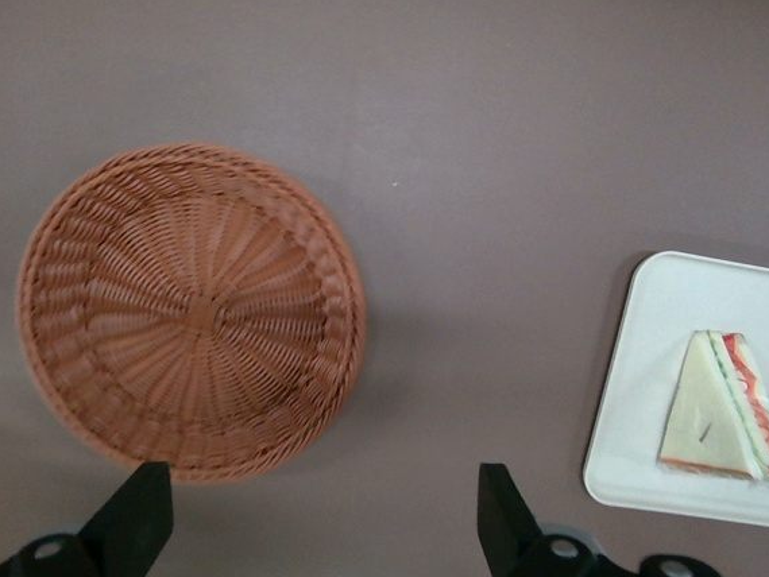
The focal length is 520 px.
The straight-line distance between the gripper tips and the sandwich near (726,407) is 0.450 m.
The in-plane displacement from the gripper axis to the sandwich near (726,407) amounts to 0.334 m right and 0.090 m down.
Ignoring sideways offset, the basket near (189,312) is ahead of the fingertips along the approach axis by 0.319 m.
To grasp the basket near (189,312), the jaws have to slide left.
